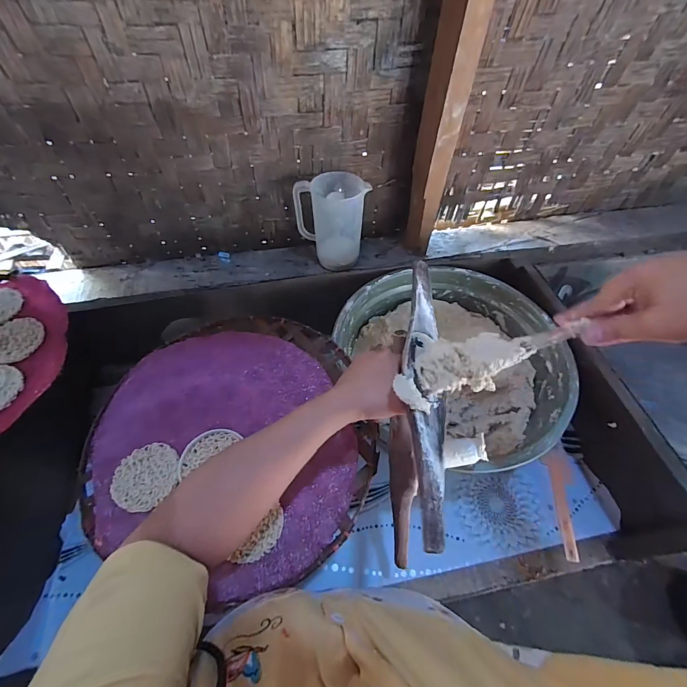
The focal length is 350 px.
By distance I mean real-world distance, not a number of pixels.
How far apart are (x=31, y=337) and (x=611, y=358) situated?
106.3 cm

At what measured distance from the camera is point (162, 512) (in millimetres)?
292

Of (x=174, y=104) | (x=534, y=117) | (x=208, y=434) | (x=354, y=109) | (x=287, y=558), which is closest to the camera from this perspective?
(x=287, y=558)

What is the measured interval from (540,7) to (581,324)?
2.047 feet

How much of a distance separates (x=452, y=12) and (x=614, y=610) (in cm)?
163.1

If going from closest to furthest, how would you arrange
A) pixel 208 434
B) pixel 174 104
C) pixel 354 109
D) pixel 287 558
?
pixel 287 558 → pixel 208 434 → pixel 174 104 → pixel 354 109

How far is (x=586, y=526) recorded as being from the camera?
1.980ft

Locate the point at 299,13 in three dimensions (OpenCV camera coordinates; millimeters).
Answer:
(-64, -481, 515)

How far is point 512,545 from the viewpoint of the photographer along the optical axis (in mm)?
593

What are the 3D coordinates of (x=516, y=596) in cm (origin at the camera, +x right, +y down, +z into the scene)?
(55.6, 81.5, 113.7)

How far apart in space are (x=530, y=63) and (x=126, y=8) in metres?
0.67

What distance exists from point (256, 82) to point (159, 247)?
1.408ft

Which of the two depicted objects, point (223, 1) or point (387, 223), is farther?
point (387, 223)

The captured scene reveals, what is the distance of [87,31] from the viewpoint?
1.613 feet

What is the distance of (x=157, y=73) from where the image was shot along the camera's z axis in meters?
0.55

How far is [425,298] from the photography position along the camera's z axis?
40.7 cm

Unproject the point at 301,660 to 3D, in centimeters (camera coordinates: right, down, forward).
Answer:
(-3.0, 22.5, 25.0)

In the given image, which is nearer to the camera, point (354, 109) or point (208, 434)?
point (208, 434)

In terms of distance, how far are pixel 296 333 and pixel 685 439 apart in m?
0.75

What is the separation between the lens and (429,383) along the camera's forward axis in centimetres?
33.4

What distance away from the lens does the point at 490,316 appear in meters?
0.75

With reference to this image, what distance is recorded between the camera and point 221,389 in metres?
0.51

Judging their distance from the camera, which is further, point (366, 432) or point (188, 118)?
point (188, 118)
